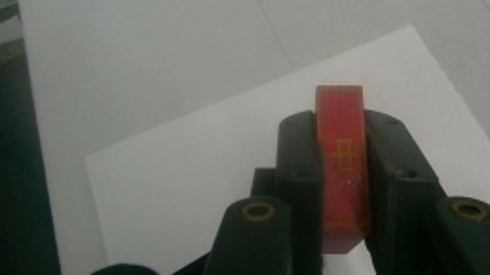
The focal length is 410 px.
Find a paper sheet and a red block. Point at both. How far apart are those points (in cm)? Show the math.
Paper sheet: pixel (169, 175), depth ≈ 15.8 cm
Red block: pixel (339, 99), depth ≈ 10.2 cm
Difference across the image ≈ 6.5 cm
Depth difference = 15.8 - 10.2 = 5.6 cm
Distance = √(difference across the image² + depth difference²) = √(6.5² + 5.6²) = 8.6 cm
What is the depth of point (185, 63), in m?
0.180
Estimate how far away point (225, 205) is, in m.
0.152
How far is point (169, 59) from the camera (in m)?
0.181
